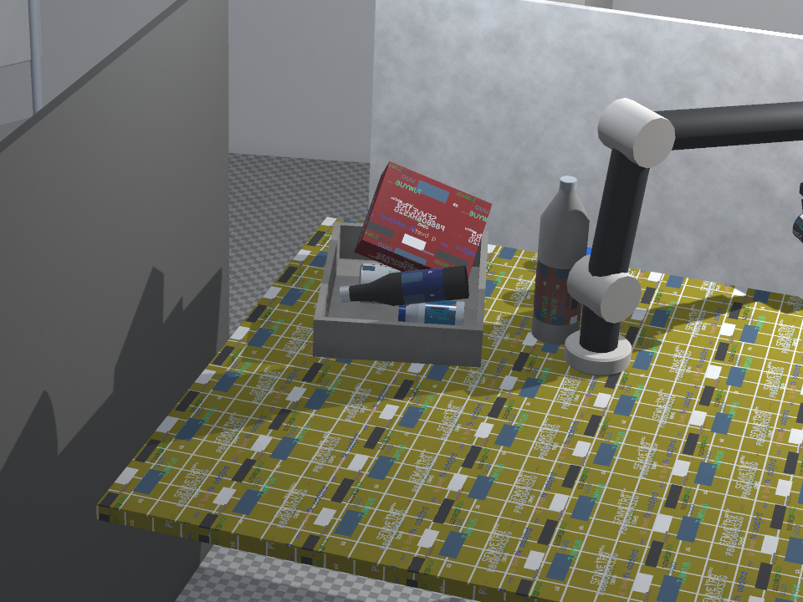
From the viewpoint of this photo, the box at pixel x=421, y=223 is 3.64 meters away.
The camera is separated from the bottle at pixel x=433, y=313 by 3.59 meters.
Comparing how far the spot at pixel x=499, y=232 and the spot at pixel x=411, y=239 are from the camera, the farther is the spot at pixel x=499, y=232.
